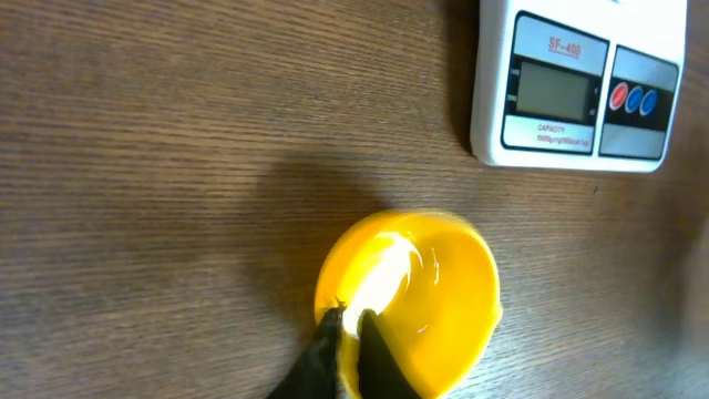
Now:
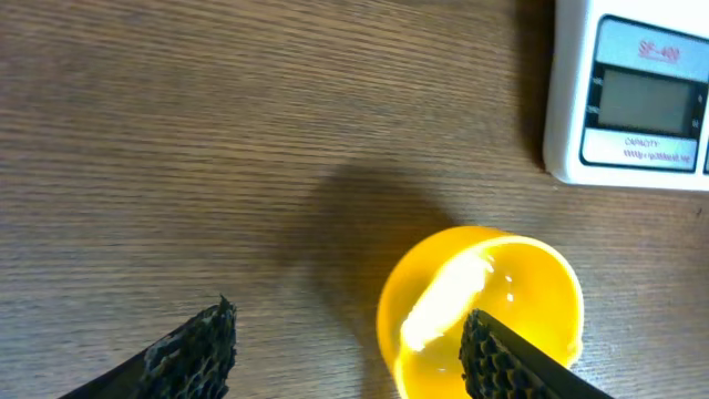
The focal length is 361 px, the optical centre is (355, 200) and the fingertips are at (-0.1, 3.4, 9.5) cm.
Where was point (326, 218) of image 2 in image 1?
[264, 204]
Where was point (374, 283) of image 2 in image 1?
[314, 266]
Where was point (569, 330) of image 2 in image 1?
[488, 303]
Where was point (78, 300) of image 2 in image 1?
out of view
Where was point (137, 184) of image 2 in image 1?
[51, 173]
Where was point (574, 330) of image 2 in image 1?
[492, 302]
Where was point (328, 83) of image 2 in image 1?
[263, 66]
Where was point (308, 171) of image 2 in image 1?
[245, 156]
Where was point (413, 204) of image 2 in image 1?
[351, 187]
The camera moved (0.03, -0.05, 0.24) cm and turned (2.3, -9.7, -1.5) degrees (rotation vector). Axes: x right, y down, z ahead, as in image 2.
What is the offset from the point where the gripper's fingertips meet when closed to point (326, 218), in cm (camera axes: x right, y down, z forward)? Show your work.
Same point in image 1: (264, 204)
Lens distortion: small
With the camera's turn undone = (264, 204) rotated by (-2.3, 9.7, 1.5) degrees = (327, 217)
Shift in x = 327 - 326 = 1 px, too small to triangulate
Depth by eye ≈ 12.3 cm
Right of the camera = (x - centre x) * depth / focal length = (326 - 355) * 12.3 / 361 = -1.0 cm
Down from the camera = (y - centre y) * depth / focal length = (218 - 200) * 12.3 / 361 = 0.6 cm
From the fingertips = (right, down, depth) - fingertips = (-1.0, 0.6, 12.3) - (-0.1, 3.4, 9.5) = (-0.9, -2.8, 2.8) cm
Between the fingers? no
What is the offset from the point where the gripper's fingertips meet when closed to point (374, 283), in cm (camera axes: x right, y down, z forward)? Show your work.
Same point in image 1: (314, 266)
Lens distortion: small
With the camera's turn undone = (314, 266) rotated by (-2.3, 9.7, 1.5) degrees = (373, 280)
Shift in y = 280 - 283 = -3 px, too small to triangulate
Depth by eye ≈ 12.8 cm
Right of the camera = (x - centre x) * depth / focal length = (374 - 355) * 12.8 / 361 = 0.7 cm
Down from the camera = (y - centre y) * depth / focal length = (283 - 200) * 12.8 / 361 = 2.9 cm
From the fingertips = (right, down, depth) - fingertips = (0.7, 2.9, 12.8) - (-0.1, 3.4, 9.5) = (0.8, -0.5, 3.3) cm
Between the fingers? no
